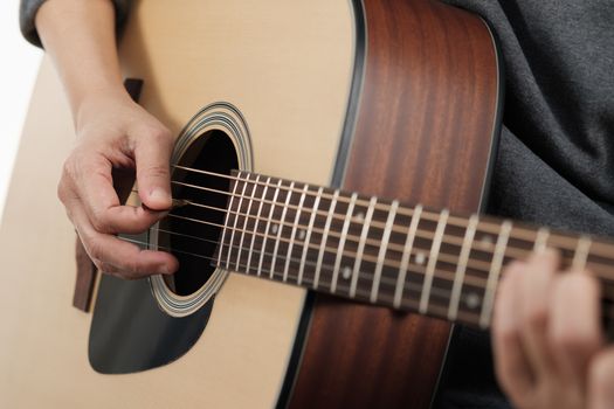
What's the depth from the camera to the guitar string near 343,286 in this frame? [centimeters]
64.9

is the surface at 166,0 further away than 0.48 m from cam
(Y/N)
Y

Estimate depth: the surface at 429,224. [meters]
0.616

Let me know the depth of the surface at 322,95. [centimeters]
72.5

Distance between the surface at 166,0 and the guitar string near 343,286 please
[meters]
0.385

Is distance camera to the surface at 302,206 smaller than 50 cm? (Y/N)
N

